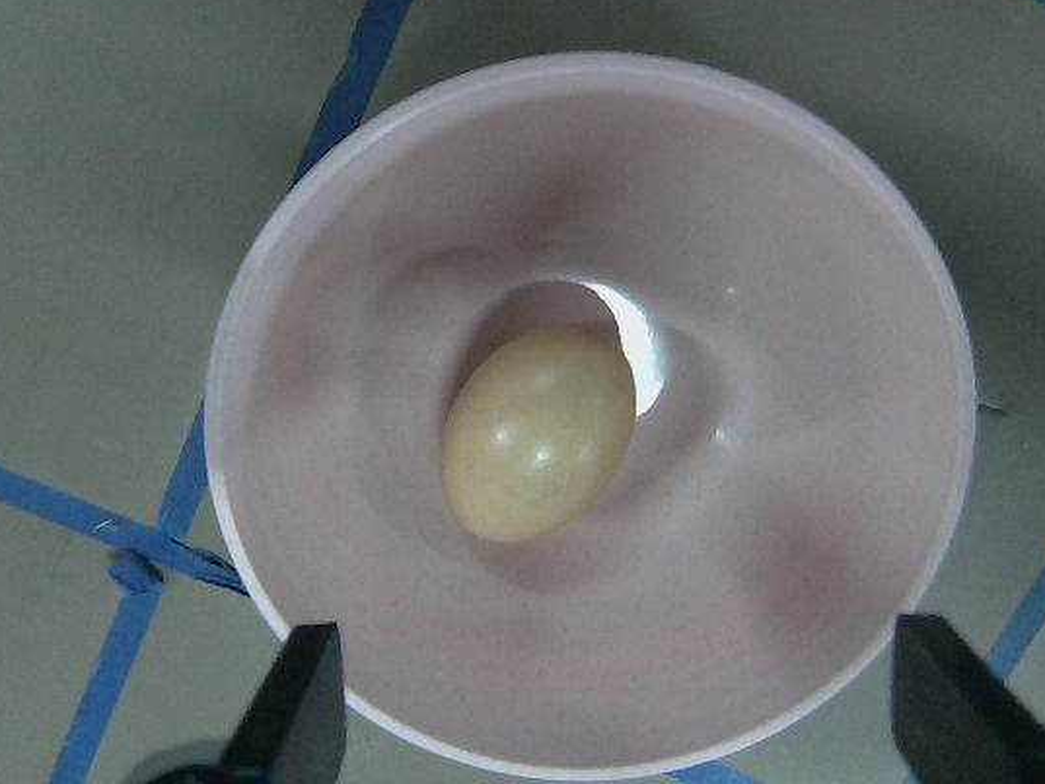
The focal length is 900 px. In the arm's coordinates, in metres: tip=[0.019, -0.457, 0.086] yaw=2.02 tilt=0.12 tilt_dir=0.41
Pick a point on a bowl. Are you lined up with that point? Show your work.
Bowl: at (779, 510)
Going straight down, the gripper lands at: (593, 505)
Offset right in the image ≈ 0.047 m
Offset up in the image ≈ -0.005 m
Image right, in the arm's axes = (cos(yaw), sin(yaw)) = (cos(2.02), sin(2.02)) = (-0.434, 0.901)
Image up, in the arm's axes = (-sin(yaw), cos(yaw)) = (-0.901, -0.434)
Move = offset right × image right + offset up × image up = 0.047 × (-0.434, 0.901) + (-0.005) × (-0.901, -0.434) = (-0.016, 0.045) m
Goal = tip + move = (0.019, -0.457) + (-0.016, 0.045) = (0.003, -0.412) m
Distance to move = √((-0.016)² + 0.045²) = 0.048 m
Lined up (within 0.02 m)? 0.048 ≥ 0.02, so no
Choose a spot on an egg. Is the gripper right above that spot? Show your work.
Egg: at (541, 419)
Going straight down, the gripper lands at: (593, 505)
Offset right in the image ≈ -0.012 m
Offset up in the image ≈ 0.024 m
Image right, in the arm's axes = (cos(yaw), sin(yaw)) = (cos(2.02), sin(2.02)) = (-0.434, 0.901)
Image up, in the arm's axes = (-sin(yaw), cos(yaw)) = (-0.901, -0.434)
Move = offset right × image right + offset up × image up = -0.012 × (-0.434, 0.901) + 0.024 × (-0.901, -0.434) = (-0.016, -0.021) m
Goal = tip + move = (0.019, -0.457) + (-0.016, -0.021) = (0.003, -0.478) m
Distance to move = √((-0.016)² + (-0.021)²) = 0.026 m
Lined up (within 0.02 m)? 0.026 ≥ 0.02, so no
